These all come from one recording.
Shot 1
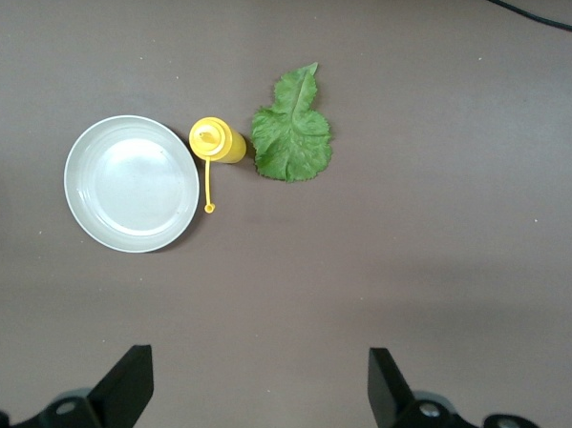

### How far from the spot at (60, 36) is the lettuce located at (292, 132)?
37 cm

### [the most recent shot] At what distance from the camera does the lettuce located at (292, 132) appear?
53 cm

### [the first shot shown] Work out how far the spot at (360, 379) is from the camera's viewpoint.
58 cm

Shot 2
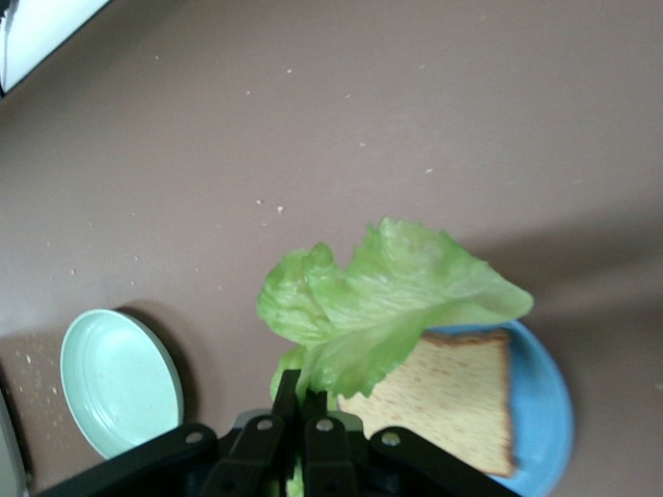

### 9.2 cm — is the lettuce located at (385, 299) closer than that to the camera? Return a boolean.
False

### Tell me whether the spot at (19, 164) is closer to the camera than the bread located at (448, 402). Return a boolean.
False

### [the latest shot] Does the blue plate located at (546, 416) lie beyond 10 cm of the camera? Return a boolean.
True

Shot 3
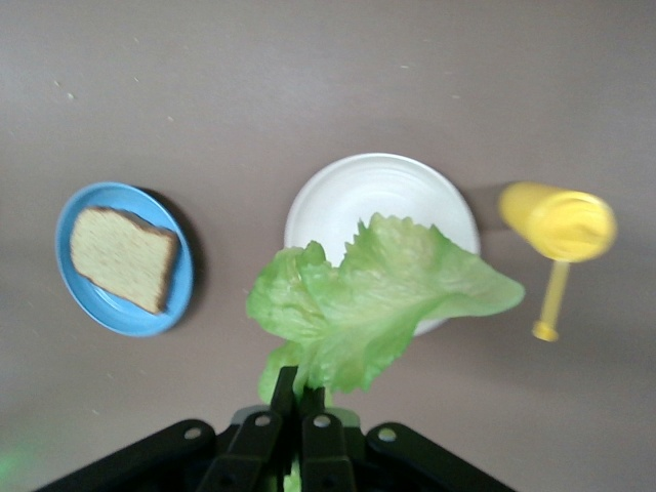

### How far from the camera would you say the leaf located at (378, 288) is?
14 cm

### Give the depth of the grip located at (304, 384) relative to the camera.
14 cm

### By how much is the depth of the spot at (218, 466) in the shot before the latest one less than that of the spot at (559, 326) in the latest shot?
32 cm

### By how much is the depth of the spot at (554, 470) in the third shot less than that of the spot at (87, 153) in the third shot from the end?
9 cm

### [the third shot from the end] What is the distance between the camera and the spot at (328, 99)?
54 cm

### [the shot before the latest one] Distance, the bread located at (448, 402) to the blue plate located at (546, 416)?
7 cm

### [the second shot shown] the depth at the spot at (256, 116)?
38 cm

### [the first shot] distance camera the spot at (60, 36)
54 cm

